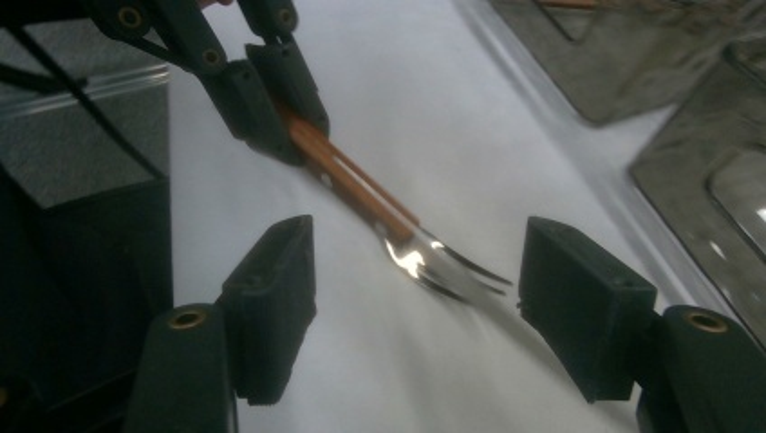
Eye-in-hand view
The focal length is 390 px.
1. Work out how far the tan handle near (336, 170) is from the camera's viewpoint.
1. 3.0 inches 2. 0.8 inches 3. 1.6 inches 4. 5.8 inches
4. 5.8 inches
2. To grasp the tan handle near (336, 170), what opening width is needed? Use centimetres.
1.2 centimetres
